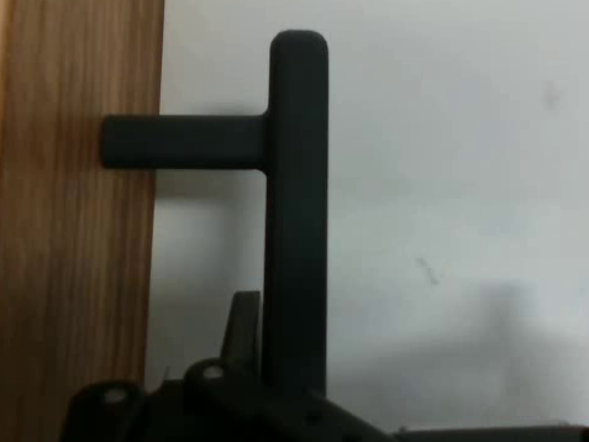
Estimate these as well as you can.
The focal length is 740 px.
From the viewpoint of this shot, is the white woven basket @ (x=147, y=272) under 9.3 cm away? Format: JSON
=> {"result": null}
